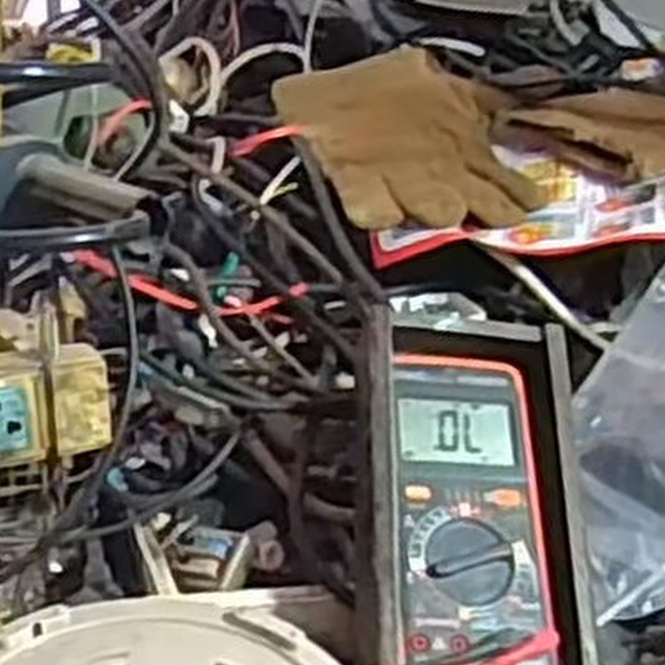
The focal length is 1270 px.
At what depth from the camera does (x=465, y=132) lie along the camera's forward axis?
932 mm

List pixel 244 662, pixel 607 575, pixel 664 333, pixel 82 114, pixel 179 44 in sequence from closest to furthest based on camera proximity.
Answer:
pixel 244 662
pixel 607 575
pixel 664 333
pixel 82 114
pixel 179 44

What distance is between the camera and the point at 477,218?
33.14 inches

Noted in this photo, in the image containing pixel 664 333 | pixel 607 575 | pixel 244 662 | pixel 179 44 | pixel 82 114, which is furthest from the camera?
pixel 179 44

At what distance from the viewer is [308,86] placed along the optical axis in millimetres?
993

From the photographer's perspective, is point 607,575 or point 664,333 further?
point 664,333

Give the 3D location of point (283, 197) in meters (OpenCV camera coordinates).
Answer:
(-0.035, -0.094, 0.887)

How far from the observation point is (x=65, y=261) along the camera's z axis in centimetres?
73.1

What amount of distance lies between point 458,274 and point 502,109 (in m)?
0.127

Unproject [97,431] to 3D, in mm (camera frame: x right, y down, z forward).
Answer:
(-124, 53, 666)

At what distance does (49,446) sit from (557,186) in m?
0.429

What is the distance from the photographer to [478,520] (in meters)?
0.641

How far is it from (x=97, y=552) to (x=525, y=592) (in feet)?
0.803

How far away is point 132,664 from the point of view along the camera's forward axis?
56.5cm

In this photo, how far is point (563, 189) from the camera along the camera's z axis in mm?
905

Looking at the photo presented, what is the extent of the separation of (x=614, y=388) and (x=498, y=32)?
0.446 m

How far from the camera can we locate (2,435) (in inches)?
25.33

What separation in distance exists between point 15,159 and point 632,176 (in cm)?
42.9

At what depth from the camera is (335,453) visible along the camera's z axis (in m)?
0.715

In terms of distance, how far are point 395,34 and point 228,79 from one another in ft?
0.556

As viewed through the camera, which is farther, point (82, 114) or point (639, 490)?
point (82, 114)

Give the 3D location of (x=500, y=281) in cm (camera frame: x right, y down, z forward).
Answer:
(11.7, -3.6, 90.5)

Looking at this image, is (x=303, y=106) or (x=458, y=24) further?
(x=458, y=24)
